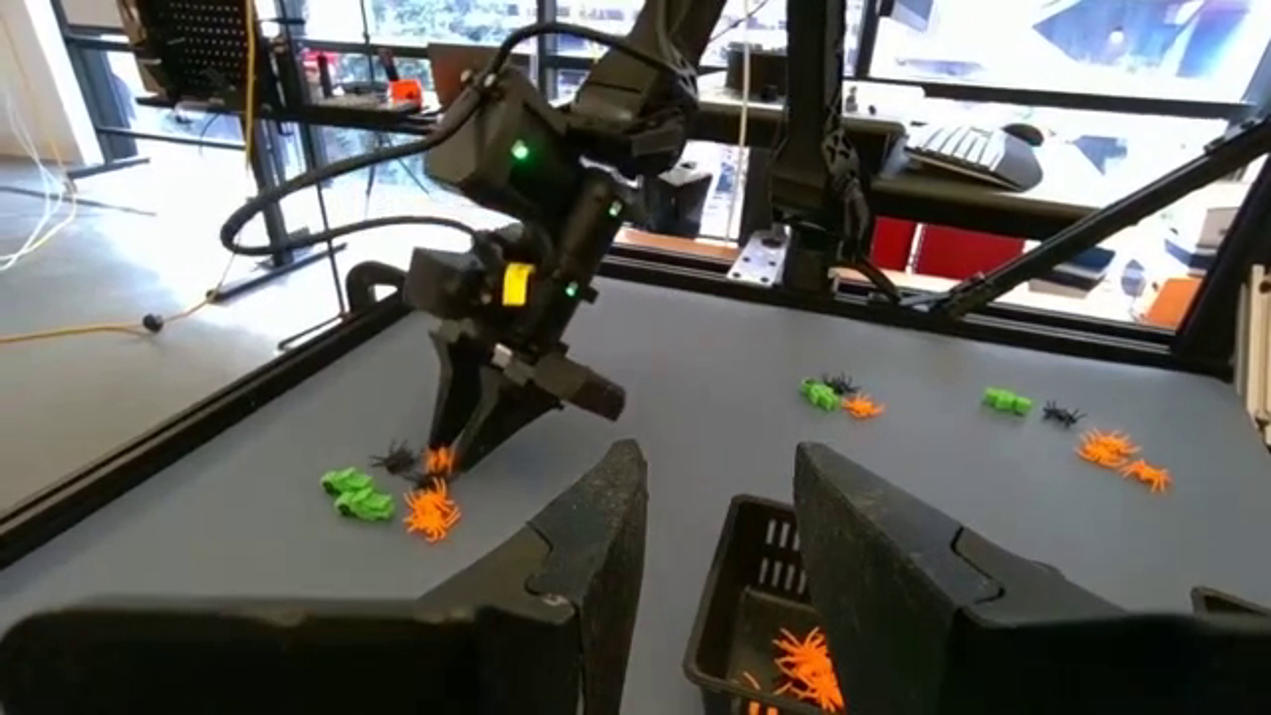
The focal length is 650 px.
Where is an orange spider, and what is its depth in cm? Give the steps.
Position in the image: (433, 515)
Edges: (407, 525), (451, 503)
Apparent size = √((451 − 407)² + (525 − 503)²) = 49 px
Physical size ≈ 2.8 cm
Depth = focal length × physical size / apparent size = 650 × 2.8 / 49 = 37.1 cm
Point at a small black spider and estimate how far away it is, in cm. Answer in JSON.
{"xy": [1065, 416], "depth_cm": 51.7}
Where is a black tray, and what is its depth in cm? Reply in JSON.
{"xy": [757, 596], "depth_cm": 33.8}
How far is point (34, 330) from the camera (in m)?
2.281
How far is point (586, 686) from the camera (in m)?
0.064
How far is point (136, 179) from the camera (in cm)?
358.3
